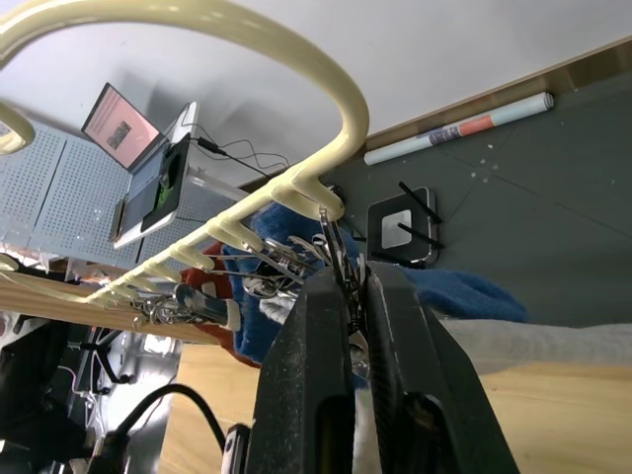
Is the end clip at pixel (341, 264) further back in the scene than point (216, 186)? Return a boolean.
False
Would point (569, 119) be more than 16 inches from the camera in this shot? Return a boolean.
True
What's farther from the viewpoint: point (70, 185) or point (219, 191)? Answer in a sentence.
Between point (70, 185) and point (219, 191), the one lying at greater depth is point (70, 185).
